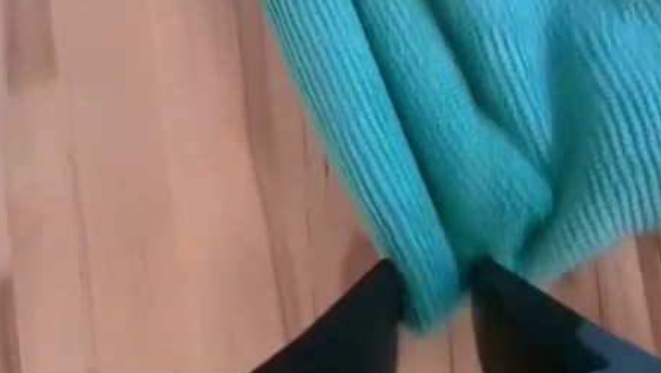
the depth at pixel column 602, row 163 (metres)?
Answer: Along the camera's viewing axis, pixel column 602, row 163 is 0.09 meters out.
Pixel column 590, row 330 and pixel column 164, row 261: how much farther off is the second one (metres)?
Answer: The offset in depth of pixel column 164, row 261 relative to pixel column 590, row 330 is 0.10 meters.
Order pixel column 580, row 256 and pixel column 269, row 215 by distance to the camera: which is closest?
Answer: Of pixel column 580, row 256 and pixel column 269, row 215, the camera is closer to pixel column 580, row 256.
